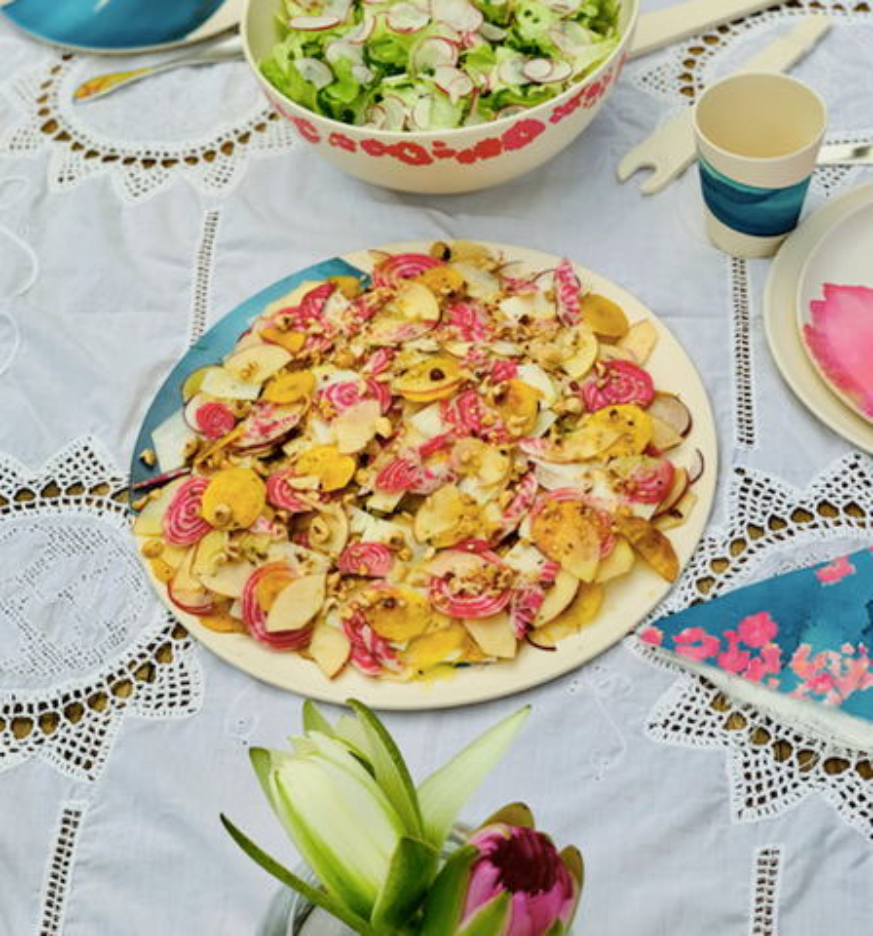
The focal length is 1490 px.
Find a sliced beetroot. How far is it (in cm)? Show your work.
Pixel: (260, 617)
Endpoints: (246, 582), (289, 648)
Size in pixels = √((289 - 246)² + (648 - 582)²) = 79 px
Physical size ≈ 4.7 cm
Depth = focal length · physical size / size in pixels = 1490 · 4.7 / 79 = 88.6 cm
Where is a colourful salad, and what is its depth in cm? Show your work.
Pixel: (417, 468)
Endpoints: (137, 531), (686, 410)
Size in pixels = √((686 - 137)² + (531 - 410)²) = 562 px
Physical size ≈ 34.6 cm
Depth = focal length · physical size / size in pixels = 1490 · 34.6 / 562 = 91.7 cm
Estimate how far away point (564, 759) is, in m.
0.866
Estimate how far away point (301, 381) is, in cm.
95.3
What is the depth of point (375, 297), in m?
0.985
